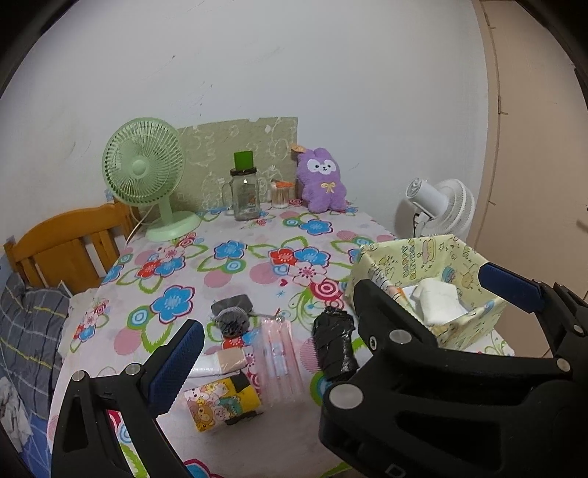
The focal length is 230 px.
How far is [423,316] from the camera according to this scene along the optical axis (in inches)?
10.78

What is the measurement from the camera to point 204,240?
1.729ft

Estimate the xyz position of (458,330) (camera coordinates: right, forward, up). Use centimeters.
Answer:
(15.9, 17.2, -7.2)

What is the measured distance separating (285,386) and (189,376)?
0.402ft

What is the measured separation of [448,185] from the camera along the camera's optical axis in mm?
725

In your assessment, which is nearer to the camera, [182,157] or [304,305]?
[304,305]

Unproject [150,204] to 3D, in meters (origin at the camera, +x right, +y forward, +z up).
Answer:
(-0.362, 0.468, 0.132)

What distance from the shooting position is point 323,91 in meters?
0.597

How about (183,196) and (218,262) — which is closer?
(218,262)

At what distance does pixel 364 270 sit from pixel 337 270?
5.60 inches

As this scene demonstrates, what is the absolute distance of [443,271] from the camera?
1.124ft

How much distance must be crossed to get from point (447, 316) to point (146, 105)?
90.1 centimetres

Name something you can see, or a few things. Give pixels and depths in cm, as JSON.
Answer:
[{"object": "pink packet", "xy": [279, 357], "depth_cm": 23.2}, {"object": "white folded cloth", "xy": [437, 302], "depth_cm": 27.7}, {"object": "grey-black scrubber", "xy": [232, 316], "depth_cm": 27.2}, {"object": "yellow cartoon tissue pack", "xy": [221, 405], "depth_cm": 18.0}, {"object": "beige roll", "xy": [230, 360], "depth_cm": 24.1}]

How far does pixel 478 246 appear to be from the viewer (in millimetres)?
1017

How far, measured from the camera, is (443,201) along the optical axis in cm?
70.8

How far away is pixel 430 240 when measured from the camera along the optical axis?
1.017 ft

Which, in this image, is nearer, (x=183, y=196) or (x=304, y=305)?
(x=304, y=305)

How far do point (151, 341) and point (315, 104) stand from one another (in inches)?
30.13
